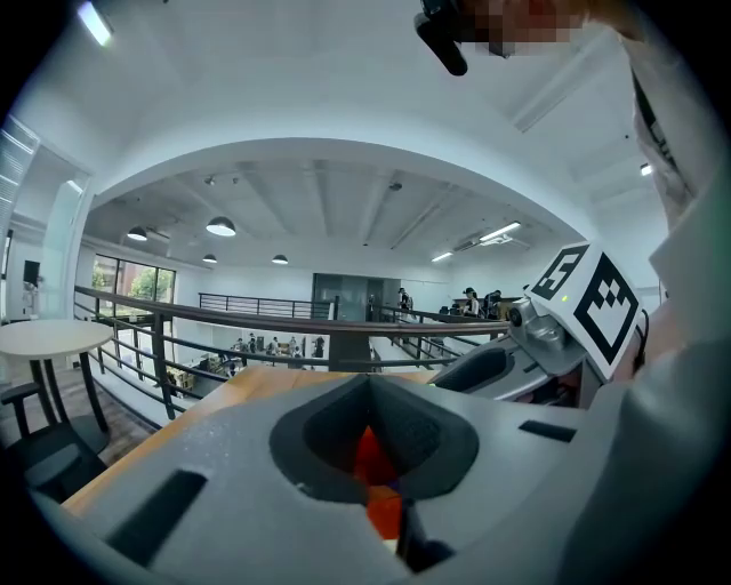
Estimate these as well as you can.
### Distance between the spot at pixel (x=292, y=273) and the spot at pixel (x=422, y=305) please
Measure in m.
4.57 meters

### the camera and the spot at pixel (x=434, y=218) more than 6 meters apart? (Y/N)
N

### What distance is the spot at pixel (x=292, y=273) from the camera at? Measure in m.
5.43 meters

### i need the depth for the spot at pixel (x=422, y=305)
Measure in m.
6.02 meters

